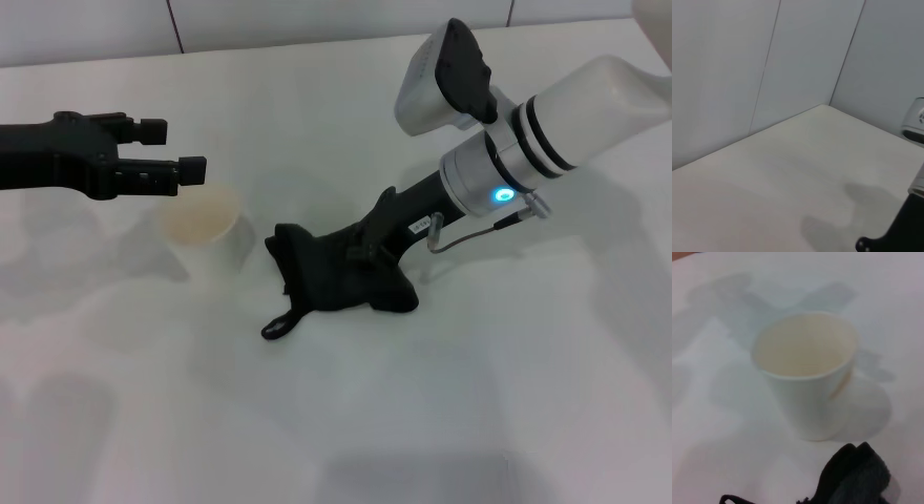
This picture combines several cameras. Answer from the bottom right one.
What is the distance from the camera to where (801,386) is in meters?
0.195

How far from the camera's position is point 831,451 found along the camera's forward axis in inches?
9.58

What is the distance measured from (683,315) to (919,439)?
0.338 m

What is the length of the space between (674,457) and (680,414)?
4.7 centimetres

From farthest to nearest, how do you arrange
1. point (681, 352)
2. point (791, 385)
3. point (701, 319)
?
point (701, 319) → point (681, 352) → point (791, 385)

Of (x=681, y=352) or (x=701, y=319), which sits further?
(x=701, y=319)

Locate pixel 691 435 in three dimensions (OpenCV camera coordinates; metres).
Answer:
(-0.095, 0.051, 0.281)

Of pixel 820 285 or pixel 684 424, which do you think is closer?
pixel 684 424

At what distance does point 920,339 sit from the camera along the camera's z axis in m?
0.310

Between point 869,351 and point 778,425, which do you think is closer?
point 778,425

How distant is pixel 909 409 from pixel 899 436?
0.089 ft

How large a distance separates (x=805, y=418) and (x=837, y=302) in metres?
0.199

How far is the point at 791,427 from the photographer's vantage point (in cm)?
25.4

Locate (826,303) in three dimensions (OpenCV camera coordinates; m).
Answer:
(0.034, -0.089, 0.385)

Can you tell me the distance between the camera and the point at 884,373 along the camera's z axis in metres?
0.289

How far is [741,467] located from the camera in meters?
0.248

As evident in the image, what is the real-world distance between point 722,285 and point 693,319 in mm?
84

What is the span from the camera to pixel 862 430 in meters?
0.251

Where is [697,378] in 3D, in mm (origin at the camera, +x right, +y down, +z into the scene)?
(-106, 0, 334)

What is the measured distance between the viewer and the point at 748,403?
29.4 centimetres

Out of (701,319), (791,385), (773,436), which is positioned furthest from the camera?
(701,319)

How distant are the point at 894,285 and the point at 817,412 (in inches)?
9.10

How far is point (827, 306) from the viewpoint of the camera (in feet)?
1.246
